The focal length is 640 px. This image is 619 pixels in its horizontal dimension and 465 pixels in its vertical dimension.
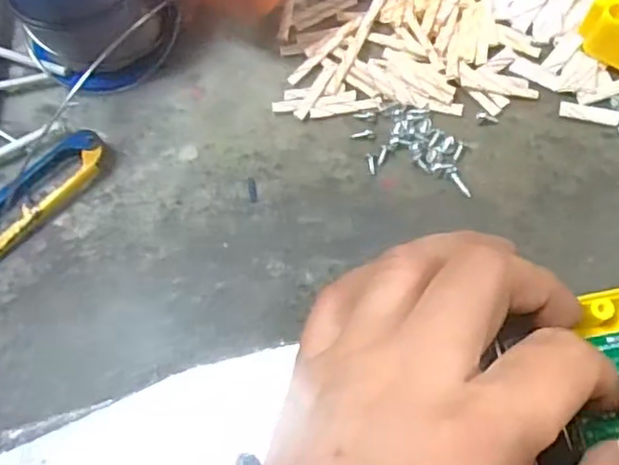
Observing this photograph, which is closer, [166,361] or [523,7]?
[166,361]

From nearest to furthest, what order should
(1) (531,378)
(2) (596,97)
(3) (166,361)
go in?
1. (1) (531,378)
2. (3) (166,361)
3. (2) (596,97)

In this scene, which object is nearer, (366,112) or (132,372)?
(132,372)

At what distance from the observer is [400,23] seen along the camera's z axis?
0.895 ft

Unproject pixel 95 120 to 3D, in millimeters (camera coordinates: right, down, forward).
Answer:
(-92, -48, 274)

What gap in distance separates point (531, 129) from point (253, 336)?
13.9 centimetres

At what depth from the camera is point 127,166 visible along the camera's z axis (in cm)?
26.5

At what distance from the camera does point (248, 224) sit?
252mm

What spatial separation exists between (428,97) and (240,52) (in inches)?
3.43

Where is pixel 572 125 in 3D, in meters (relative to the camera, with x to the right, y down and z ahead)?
(0.107, -0.044, 0.259)

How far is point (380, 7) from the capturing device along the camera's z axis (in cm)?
27.7

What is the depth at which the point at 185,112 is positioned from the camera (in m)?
0.27

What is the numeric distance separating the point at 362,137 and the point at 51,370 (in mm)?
148

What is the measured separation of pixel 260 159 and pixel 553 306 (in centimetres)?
12.7

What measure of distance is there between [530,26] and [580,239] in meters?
0.10

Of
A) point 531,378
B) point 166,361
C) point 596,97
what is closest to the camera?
point 531,378

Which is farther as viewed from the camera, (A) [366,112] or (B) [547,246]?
(A) [366,112]

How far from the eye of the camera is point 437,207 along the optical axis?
0.823ft

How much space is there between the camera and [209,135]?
0.878ft

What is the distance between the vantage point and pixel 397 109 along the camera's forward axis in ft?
0.86

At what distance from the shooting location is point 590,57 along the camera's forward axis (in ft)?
0.87

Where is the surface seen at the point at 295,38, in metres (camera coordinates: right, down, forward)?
(-0.006, -0.086, 0.279)

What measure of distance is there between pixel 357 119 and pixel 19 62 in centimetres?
15.5
